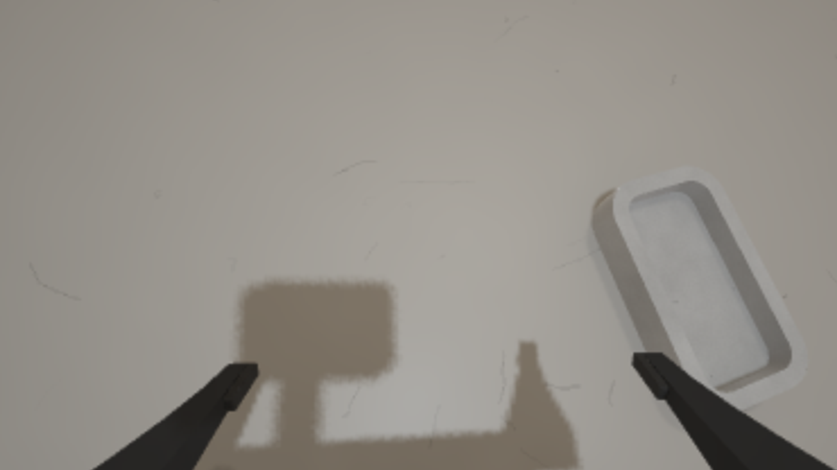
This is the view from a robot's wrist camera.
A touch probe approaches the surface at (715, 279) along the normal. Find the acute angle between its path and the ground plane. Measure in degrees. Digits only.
89
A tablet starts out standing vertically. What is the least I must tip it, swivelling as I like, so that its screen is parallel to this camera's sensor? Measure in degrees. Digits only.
69
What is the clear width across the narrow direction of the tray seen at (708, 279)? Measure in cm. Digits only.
4.9
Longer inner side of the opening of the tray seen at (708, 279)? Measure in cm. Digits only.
9.8
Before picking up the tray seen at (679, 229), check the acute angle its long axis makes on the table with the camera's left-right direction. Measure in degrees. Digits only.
72
